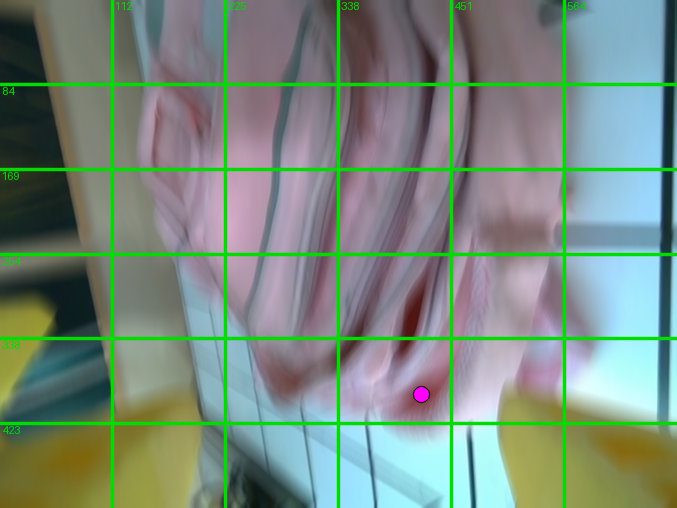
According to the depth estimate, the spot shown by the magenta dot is 21.2 centimeters from the camera.
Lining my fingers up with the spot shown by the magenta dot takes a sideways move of 4.0 centimeters right.
